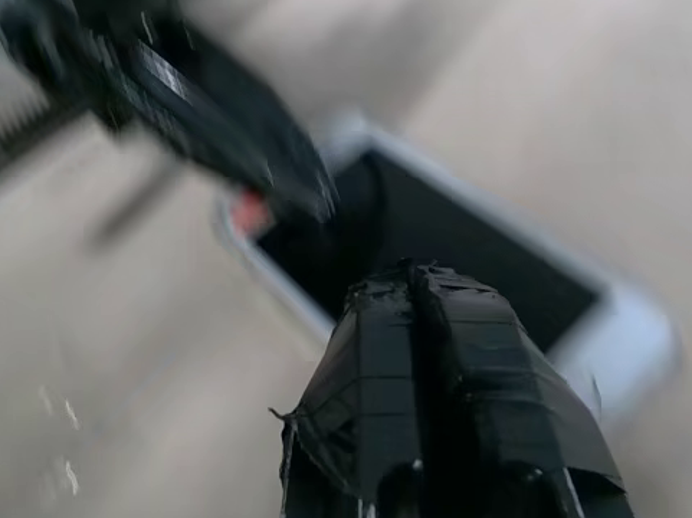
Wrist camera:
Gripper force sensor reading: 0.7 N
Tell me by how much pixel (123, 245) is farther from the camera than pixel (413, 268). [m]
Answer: Approximately 0.083 m.
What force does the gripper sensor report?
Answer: The gripper force sensor reports 0.7 N.
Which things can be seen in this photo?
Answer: Two black gripper fingers, a white phone-like object with a dark face, a small reddish patch and a pale surface are in view.
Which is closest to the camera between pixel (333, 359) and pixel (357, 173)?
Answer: Pixel (333, 359).
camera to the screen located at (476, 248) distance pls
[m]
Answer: Approximately 0.148 m.
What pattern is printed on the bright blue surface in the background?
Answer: The background surface isn't bright blue; it is a plain, pale beige-grey.
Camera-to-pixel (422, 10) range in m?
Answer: Approximately 0.206 m.
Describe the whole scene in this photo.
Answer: A robot's black gripper fingers reach over a white, phone-like object with a dark rectangular face. The object lies at an angle on a pale surface, with a small reddish patch near one end. Much of the picture is blurry.
